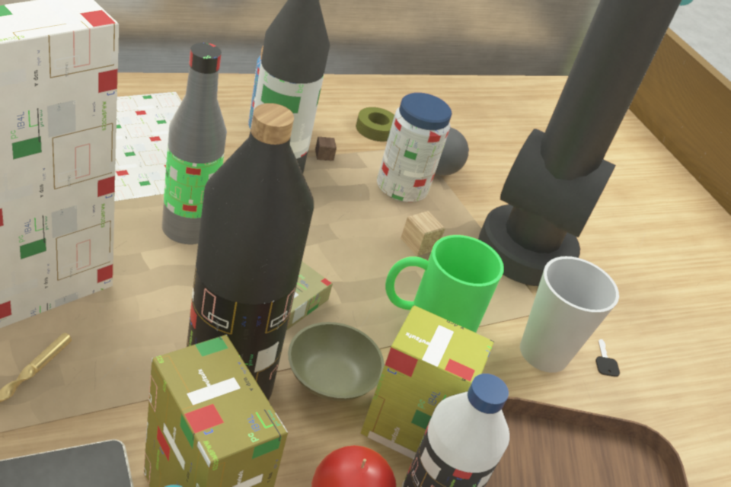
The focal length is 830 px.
what's the real distance the bowl located at <335, 361> to the key located at <606, 363>
[inches] Just the number. 12.5
Could you tell me how far apart the spot at pixel <334, 17> and the spot at pixel <370, 485> really are (inches)? Just the number. 32.7
Camera-to-key located at <606, 363> range (inches)? Just the number. 37.1
Checking: how far is the spot at pixel <334, 17> from my camera right now (inches)? Just the number. 51.2
Is the spot at pixel <190, 342> or is the spot at pixel <249, 114> the farther one from the camera? spot at pixel <249, 114>
What distance separates the bowl located at <335, 361> from the camera (inches)? Just the number. 33.6
Which object, the spot at pixel <715, 316> or the spot at pixel <370, 485>, has more distance to the camera? spot at pixel <715, 316>
Give the depth of the spot at pixel <694, 247> relative to the camera. [inches] Just the number. 45.5
